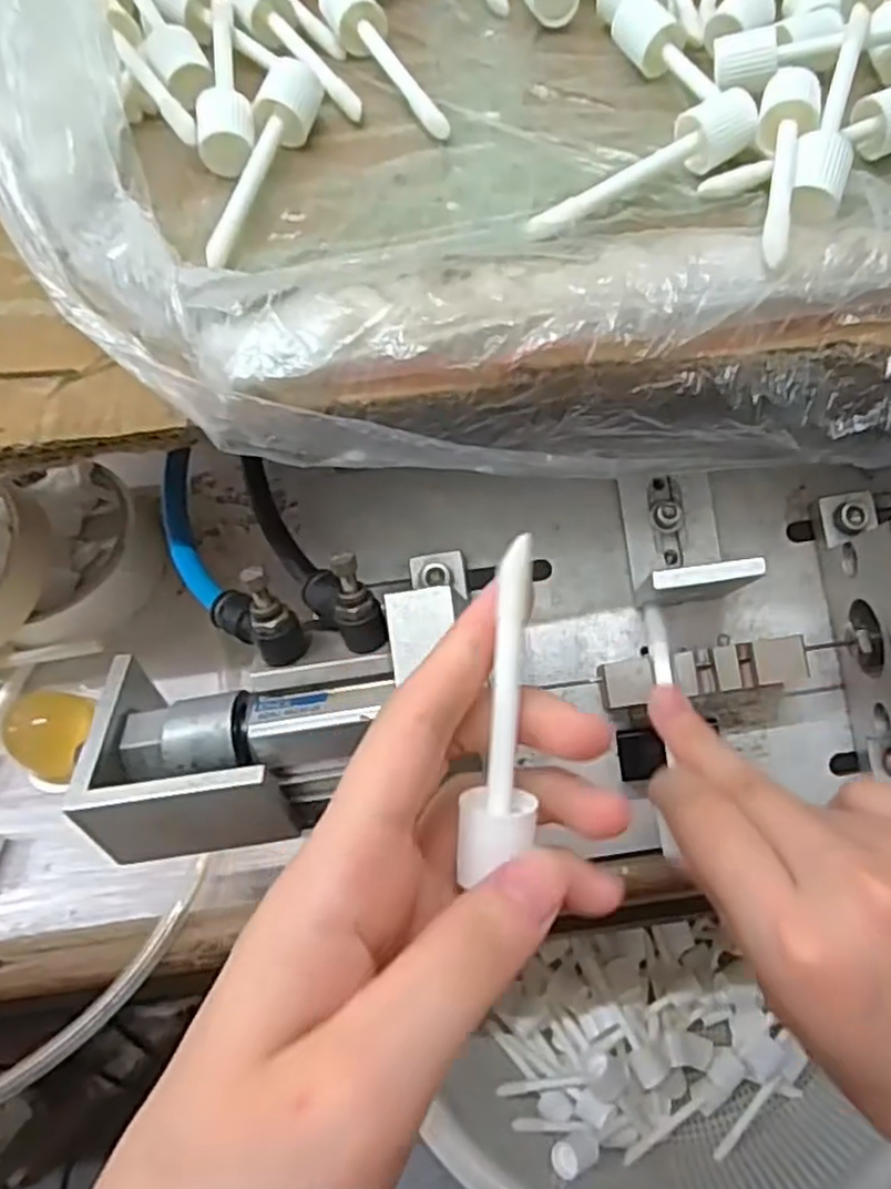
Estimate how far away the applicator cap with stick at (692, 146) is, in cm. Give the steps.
Opposite edges: (530, 236), (752, 98)
True size ≈ 8.1 cm
Apparent size = √((752 - 530)² + (236 - 98)²) = 261 px
Focal length ≈ 790 px
Distance = focal length × true size / apparent size = 790 × 8.1 / 261 = 24.5 cm
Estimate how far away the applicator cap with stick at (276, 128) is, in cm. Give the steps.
Opposite edges: (302, 62), (220, 267)
True size ≈ 7.3 cm
Apparent size = √((302 - 220)² + (267 - 62)²) = 221 px
Distance = focal length × true size / apparent size = 790 × 7.3 / 221 = 26.1 cm
